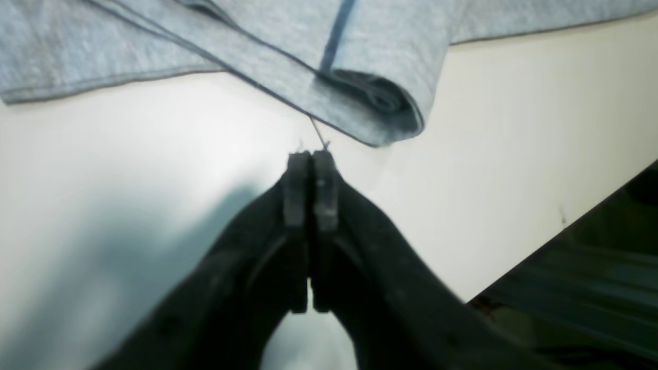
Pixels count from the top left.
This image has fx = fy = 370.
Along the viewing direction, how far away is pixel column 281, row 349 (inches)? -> 6.8
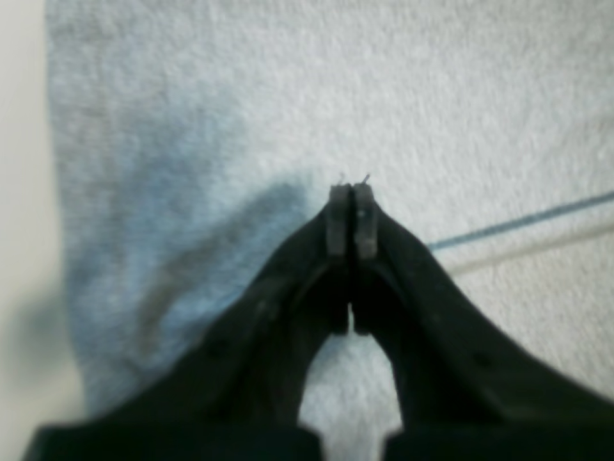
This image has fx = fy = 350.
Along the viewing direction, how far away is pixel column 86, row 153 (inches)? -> 7.0
